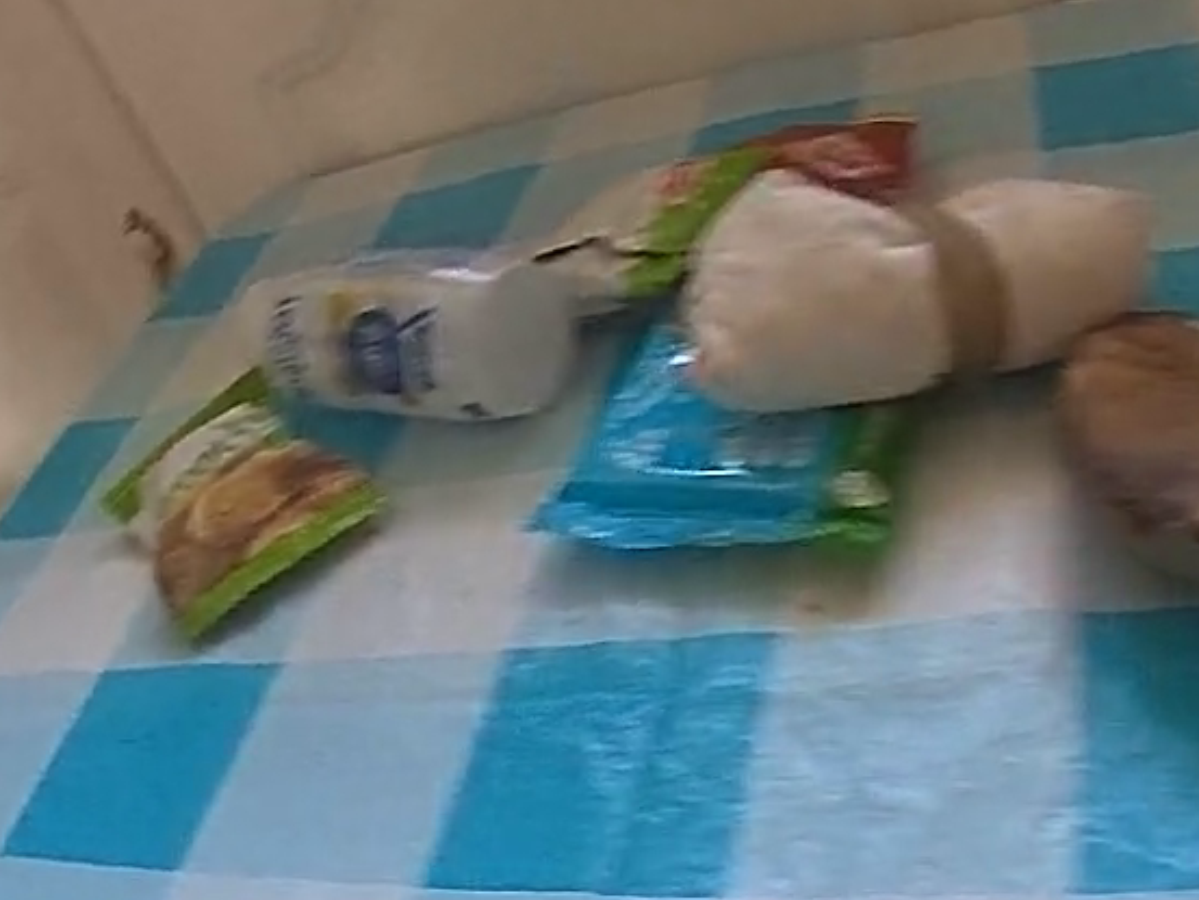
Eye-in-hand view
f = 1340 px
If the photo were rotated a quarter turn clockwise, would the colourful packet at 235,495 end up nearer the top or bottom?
top
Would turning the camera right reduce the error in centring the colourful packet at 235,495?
no
